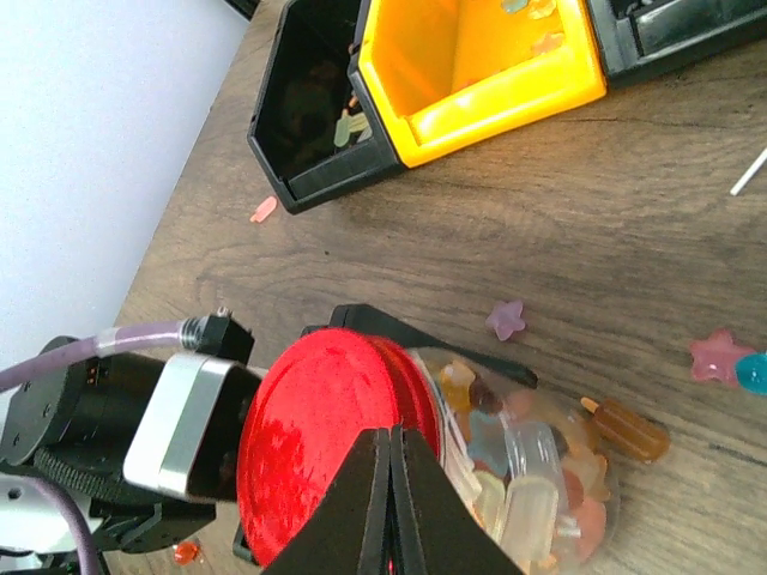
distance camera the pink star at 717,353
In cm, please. 18 cm
